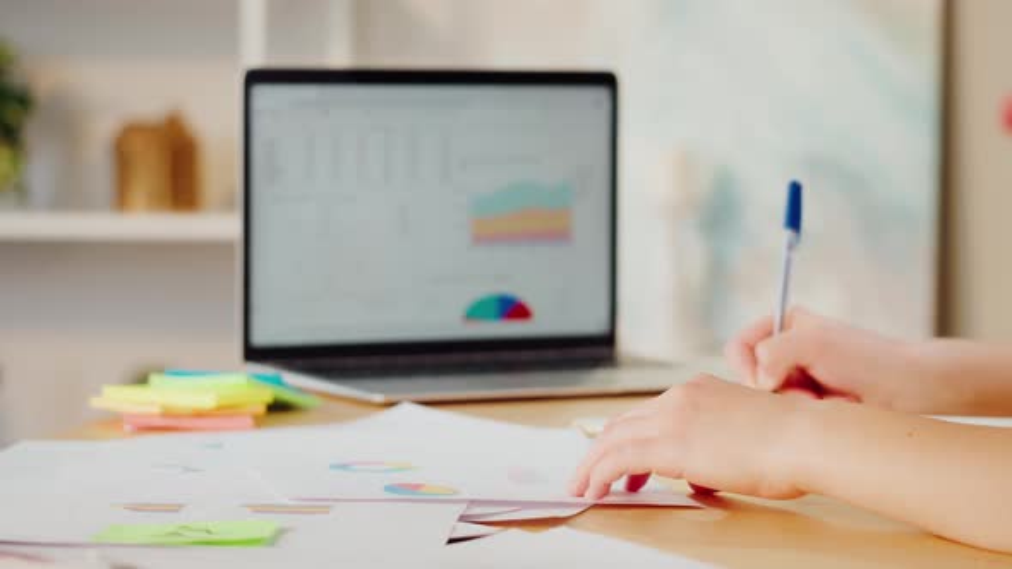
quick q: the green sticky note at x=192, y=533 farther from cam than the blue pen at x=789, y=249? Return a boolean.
false
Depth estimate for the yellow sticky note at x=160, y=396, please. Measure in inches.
around 52.9 in
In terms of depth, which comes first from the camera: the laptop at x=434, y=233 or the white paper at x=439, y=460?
the white paper
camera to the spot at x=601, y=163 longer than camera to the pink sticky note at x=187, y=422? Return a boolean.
true
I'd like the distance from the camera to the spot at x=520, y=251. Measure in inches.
around 65.3 in
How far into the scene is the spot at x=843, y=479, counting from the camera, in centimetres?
around 108.5 cm
